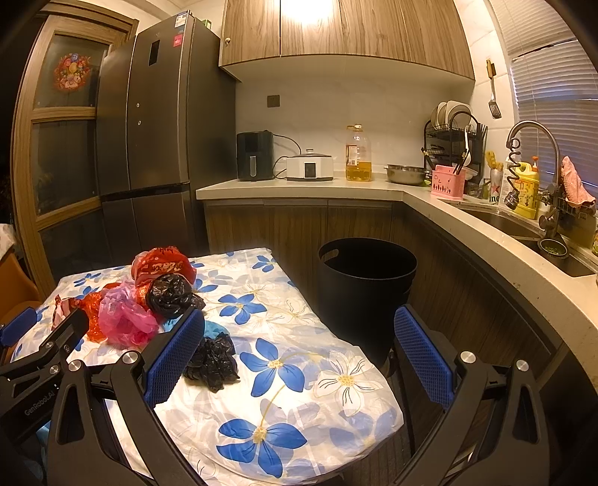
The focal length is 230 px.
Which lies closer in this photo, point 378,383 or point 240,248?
point 378,383

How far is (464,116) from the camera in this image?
0.882 m

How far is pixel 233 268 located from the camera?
2.018 feet

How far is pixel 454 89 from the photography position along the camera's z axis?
1.041 meters

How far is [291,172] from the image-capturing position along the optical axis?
4.040 feet

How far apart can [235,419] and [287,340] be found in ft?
0.514

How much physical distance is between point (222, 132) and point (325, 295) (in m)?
1.231

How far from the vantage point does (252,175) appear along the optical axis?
1252mm

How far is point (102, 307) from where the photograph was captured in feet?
0.966

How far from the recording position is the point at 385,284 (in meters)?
0.386

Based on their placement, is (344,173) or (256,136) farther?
(344,173)

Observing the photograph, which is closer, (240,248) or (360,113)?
(240,248)

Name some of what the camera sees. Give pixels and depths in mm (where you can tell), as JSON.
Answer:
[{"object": "pink bag", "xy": [123, 317], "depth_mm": 278}, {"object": "black bin", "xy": [368, 277]}, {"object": "oil bottle", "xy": [358, 156], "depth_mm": 1207}, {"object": "sink", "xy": [523, 228]}, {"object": "larger black bag", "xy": [169, 294], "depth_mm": 346}, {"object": "kitchen counter", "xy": [307, 184], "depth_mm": 1064}]

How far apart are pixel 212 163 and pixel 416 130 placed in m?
1.334

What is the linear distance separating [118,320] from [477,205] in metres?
1.199

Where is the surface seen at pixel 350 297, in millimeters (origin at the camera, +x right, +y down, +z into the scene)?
(98, 96, 414)

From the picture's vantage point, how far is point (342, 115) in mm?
1325

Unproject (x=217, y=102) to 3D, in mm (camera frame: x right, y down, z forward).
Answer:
(-468, -834, 1109)
